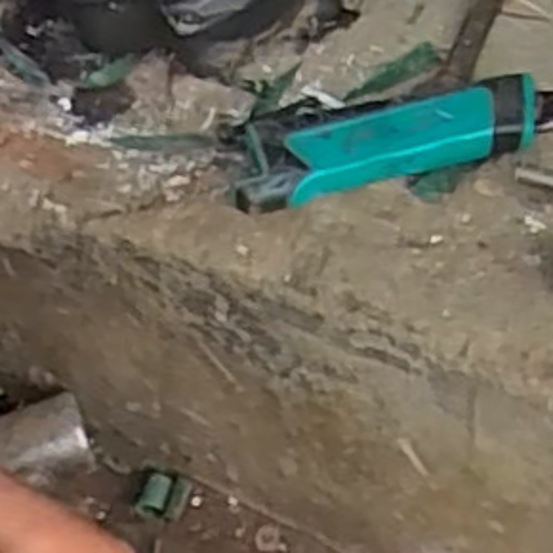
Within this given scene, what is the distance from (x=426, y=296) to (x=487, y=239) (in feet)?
0.131

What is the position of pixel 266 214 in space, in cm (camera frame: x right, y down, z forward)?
(-0.4, -2.4, 43.7)

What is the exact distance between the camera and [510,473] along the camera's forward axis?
1.408 feet

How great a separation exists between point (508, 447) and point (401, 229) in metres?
0.091

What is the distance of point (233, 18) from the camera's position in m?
0.488

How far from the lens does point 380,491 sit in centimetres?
48.6

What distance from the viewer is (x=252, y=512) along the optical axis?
0.562 metres

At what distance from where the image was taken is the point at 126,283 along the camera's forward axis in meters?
0.479

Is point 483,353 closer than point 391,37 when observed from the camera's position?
Yes

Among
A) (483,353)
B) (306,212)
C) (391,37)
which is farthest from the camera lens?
(391,37)

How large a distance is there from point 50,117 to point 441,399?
0.229 meters

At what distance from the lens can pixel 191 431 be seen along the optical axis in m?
0.541

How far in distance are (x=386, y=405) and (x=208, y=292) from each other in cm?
8.3

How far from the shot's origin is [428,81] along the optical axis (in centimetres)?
48.9

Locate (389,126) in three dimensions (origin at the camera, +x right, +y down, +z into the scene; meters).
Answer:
(0.045, -0.060, 0.441)

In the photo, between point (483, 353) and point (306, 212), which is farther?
point (306, 212)

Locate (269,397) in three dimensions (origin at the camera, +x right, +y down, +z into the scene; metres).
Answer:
(-0.002, 0.051, 0.480)

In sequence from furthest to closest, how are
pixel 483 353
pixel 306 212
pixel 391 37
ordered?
pixel 391 37, pixel 306 212, pixel 483 353

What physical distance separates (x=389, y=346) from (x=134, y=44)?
0.648 feet

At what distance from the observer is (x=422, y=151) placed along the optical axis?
0.441m

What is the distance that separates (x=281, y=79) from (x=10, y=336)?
19.3cm

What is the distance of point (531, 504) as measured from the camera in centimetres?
43.7

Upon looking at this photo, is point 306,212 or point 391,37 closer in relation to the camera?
point 306,212
